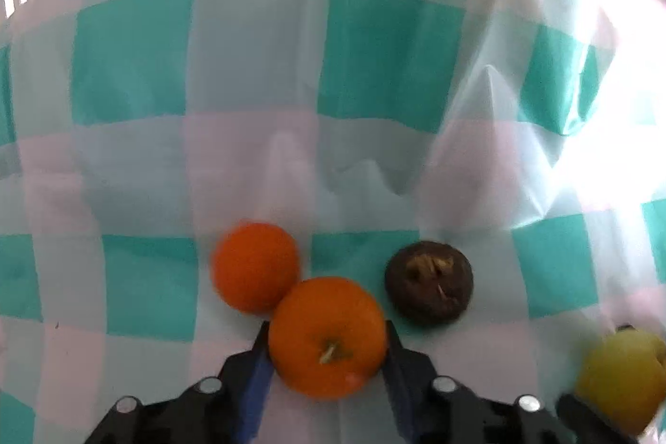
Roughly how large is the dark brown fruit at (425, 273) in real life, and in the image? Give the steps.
Physical size: about 4.0 cm
Edge pixels: (413, 242), (446, 324)
Apparent size = sqrt((446 - 413)^2 + (324 - 242)^2) = 88 px
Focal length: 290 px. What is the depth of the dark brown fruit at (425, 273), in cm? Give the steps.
Distance = focal length * physical size / apparent size = 290 * 4.0 / 88 = 13.2 cm
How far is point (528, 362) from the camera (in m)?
0.11
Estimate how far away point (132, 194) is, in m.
0.11
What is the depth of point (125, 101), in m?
0.09
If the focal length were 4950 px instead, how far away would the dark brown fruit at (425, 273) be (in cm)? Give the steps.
Distance = focal length * physical size / apparent size = 4950 * 4.0 / 88 = 225.0 cm
